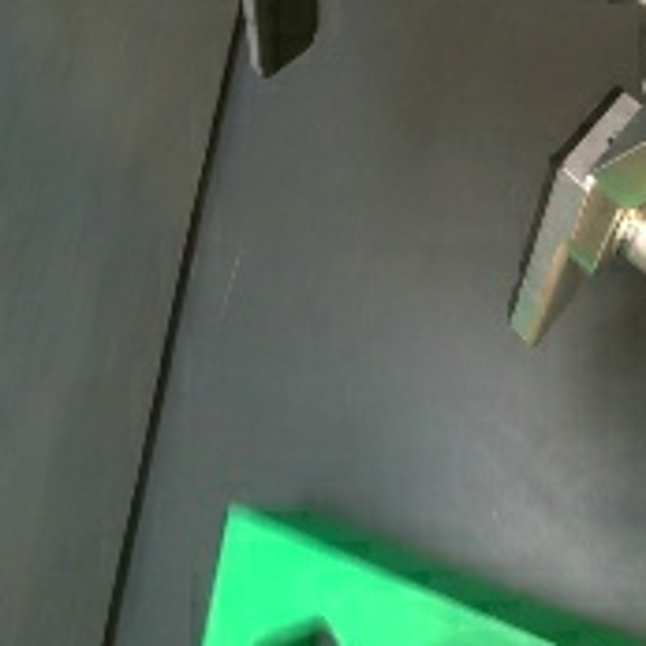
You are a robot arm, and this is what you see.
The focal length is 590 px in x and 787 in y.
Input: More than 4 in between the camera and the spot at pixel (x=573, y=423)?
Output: Yes.
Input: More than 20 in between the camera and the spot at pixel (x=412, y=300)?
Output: No.
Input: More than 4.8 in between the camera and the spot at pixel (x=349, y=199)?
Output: Yes.
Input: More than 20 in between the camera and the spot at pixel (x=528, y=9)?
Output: No.
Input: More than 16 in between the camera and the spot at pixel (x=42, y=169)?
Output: No.
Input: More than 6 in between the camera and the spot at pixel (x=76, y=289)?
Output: Yes.
